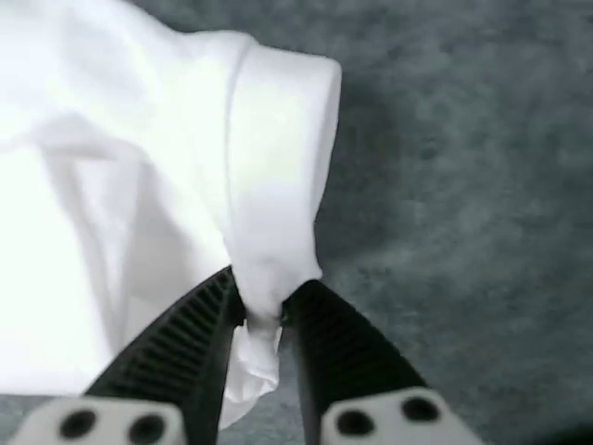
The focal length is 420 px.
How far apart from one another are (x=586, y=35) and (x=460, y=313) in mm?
84

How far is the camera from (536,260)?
0.412 feet

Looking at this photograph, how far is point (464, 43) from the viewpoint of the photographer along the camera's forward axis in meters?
0.102

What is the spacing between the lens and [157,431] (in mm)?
73

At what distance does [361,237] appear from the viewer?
126mm

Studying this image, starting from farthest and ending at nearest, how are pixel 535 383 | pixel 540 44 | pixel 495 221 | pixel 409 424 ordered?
pixel 535 383 > pixel 495 221 > pixel 540 44 > pixel 409 424

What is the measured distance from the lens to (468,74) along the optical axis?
0.105 metres

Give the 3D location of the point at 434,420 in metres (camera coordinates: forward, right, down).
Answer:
(0.075, 0.025, 0.036)

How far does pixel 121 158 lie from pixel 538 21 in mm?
109

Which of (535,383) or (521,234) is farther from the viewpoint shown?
(535,383)

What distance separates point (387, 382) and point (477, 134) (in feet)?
0.221

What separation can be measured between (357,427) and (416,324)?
70mm

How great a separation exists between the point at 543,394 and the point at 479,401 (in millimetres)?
22

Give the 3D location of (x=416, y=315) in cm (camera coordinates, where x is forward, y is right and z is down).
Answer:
(13.6, 4.1, 3.2)

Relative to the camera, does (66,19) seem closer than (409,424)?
No

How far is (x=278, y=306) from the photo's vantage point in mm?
121

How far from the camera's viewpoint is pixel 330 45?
0.340 feet

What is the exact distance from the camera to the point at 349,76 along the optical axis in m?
0.106

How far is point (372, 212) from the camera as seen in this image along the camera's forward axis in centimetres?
12.2

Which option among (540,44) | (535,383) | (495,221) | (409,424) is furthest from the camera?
(535,383)

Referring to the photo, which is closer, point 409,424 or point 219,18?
point 409,424

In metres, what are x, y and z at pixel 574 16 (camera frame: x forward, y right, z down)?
(0.098, 0.066, -0.047)

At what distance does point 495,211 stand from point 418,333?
4.7cm
